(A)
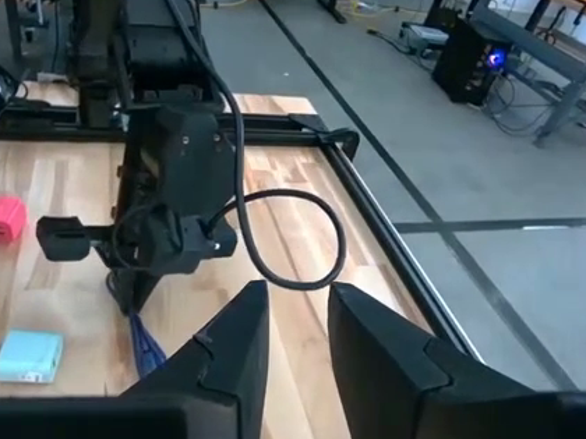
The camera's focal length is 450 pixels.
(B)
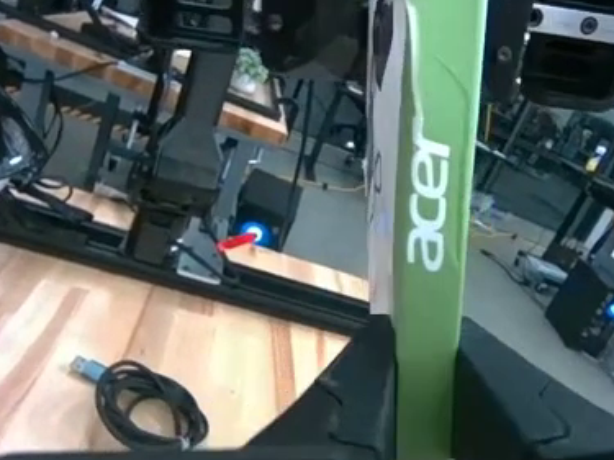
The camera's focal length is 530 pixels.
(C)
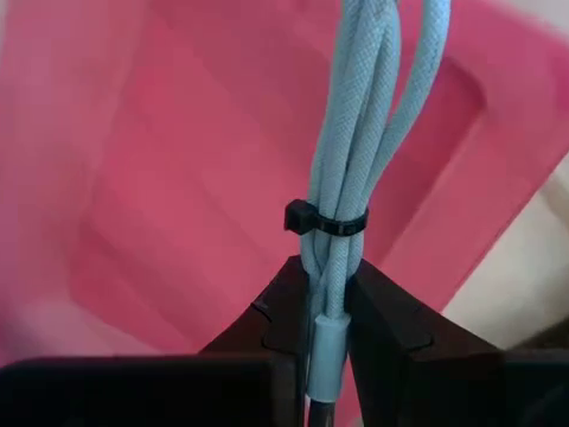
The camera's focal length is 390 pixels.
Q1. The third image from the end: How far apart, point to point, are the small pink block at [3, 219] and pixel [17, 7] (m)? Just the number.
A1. 2.538

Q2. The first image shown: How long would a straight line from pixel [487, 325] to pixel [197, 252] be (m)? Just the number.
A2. 1.679

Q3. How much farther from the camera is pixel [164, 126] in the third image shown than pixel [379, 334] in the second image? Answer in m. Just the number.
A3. 0.110

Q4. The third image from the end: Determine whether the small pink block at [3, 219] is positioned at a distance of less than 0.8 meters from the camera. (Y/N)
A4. Y.

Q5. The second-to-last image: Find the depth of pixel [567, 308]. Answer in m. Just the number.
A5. 3.245

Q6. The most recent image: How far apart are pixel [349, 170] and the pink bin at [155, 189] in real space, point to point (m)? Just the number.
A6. 0.157

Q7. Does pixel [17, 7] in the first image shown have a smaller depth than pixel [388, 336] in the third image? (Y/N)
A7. N.

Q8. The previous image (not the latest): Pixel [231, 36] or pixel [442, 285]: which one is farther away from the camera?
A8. pixel [231, 36]

